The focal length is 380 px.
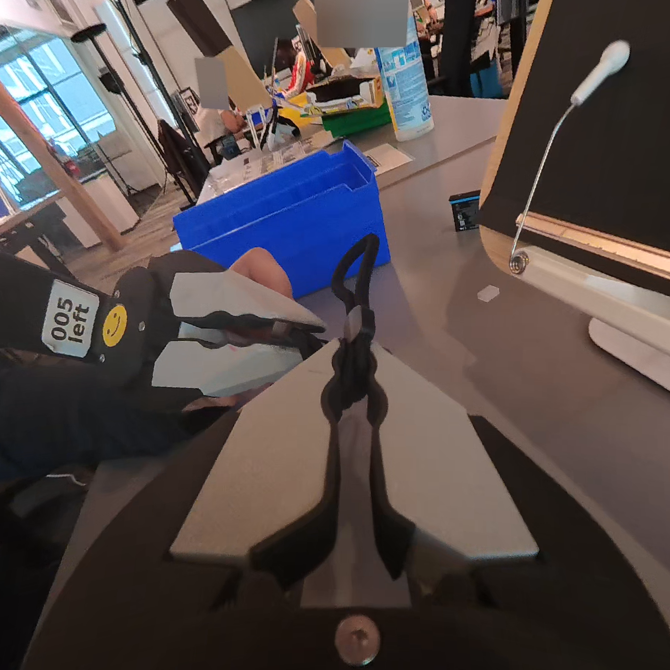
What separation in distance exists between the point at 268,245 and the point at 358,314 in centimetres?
32.0

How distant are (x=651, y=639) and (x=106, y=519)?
354mm

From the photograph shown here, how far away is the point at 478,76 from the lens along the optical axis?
368.3cm

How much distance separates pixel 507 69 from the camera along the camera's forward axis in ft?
14.590

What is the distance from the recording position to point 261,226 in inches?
16.22

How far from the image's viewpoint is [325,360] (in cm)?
11.6

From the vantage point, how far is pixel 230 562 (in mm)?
60

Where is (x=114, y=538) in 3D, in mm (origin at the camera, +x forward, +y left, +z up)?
(64, 38, -36)

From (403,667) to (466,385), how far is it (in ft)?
0.791

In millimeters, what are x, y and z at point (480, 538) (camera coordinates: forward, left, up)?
(61, -25, -36)

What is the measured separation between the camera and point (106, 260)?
4925 millimetres

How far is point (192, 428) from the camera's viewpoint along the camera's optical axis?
0.340 meters

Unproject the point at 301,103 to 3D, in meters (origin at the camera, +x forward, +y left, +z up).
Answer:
(1.679, 0.129, 0.919)

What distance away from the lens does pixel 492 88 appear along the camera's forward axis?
149.26 inches

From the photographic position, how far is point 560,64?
20.2 cm

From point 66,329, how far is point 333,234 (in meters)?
0.274

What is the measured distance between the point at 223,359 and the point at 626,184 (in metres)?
0.193
